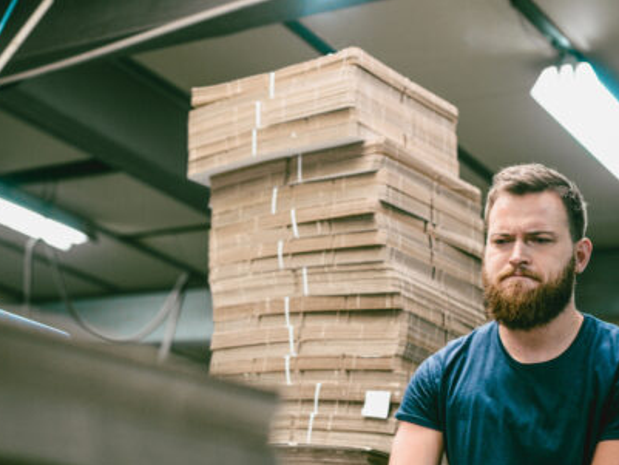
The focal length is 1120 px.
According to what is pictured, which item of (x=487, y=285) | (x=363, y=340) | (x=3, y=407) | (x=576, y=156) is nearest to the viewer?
(x=3, y=407)

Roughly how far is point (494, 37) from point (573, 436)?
172 inches

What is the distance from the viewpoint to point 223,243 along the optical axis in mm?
5003

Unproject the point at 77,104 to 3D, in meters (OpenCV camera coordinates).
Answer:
(-1.55, -0.86, 7.45)

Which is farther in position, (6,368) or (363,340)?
(363,340)

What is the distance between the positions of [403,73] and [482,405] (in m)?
4.68

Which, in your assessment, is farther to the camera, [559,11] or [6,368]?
[559,11]

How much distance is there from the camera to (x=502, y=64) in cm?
727

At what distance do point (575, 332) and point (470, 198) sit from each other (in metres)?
2.19

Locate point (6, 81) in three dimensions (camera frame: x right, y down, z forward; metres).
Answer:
(-1.73, -0.87, 6.37)

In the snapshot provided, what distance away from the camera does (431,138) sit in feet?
17.0

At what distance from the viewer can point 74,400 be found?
0.89m

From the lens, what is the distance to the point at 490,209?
337 cm

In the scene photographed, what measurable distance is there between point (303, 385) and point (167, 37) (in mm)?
2155

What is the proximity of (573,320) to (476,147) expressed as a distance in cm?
549

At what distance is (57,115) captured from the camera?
735cm

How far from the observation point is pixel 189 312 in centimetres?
1265

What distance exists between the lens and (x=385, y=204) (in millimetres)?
4684

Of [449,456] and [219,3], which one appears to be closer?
[449,456]

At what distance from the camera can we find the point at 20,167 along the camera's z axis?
965cm

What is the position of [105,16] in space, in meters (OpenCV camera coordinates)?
(-1.11, -1.17, 6.09)

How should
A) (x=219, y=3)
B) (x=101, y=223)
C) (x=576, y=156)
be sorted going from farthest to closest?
(x=101, y=223), (x=576, y=156), (x=219, y=3)

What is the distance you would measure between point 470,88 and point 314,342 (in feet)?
11.2
